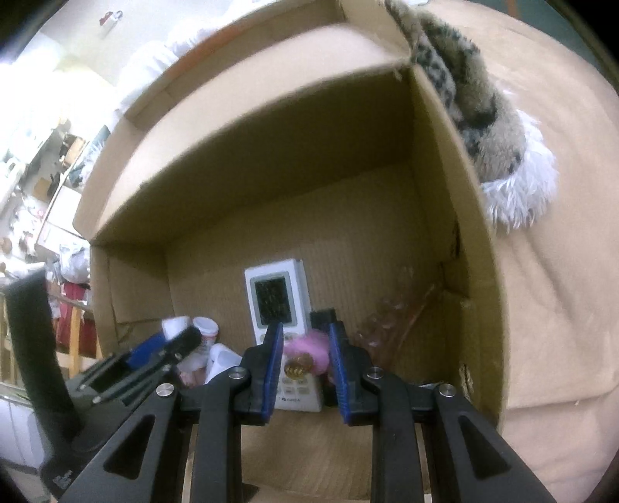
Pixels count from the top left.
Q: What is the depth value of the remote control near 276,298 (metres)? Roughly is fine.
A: Approximately 0.17m.
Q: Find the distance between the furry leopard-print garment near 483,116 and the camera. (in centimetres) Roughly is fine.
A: Approximately 14cm.
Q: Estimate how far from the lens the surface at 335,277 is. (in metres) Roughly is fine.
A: Approximately 0.18m.
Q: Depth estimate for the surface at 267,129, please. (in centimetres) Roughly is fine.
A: Approximately 10cm.
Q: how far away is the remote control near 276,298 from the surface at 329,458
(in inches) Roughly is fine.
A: Approximately 6in.
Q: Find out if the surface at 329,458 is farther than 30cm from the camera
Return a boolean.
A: False
